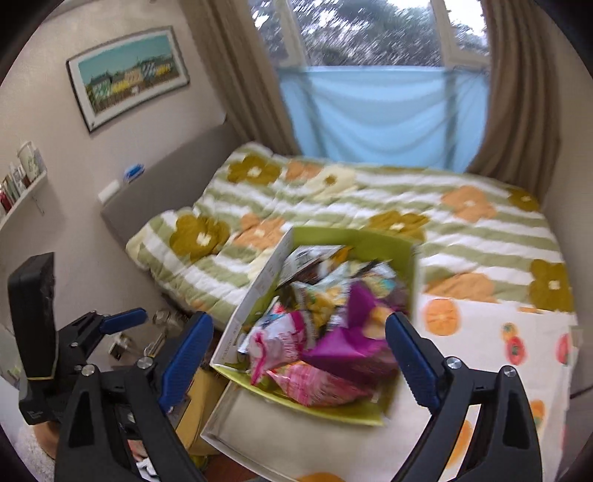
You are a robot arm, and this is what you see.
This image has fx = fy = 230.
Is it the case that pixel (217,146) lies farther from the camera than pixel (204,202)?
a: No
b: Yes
b
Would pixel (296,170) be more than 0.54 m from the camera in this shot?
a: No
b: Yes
b
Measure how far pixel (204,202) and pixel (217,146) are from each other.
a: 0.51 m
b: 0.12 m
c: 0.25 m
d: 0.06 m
a
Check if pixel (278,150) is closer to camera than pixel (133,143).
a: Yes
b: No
b
